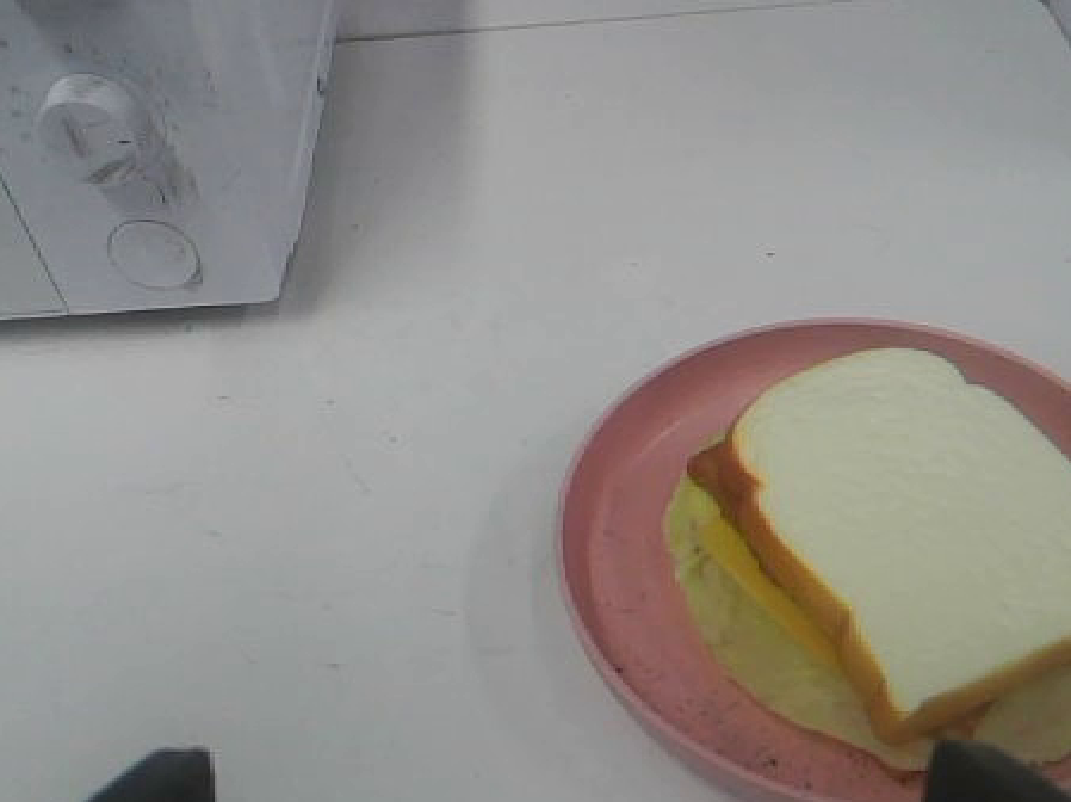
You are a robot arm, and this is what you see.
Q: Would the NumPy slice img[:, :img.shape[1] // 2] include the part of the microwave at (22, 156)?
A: Yes.
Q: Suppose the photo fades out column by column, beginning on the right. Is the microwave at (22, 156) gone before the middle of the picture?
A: No.
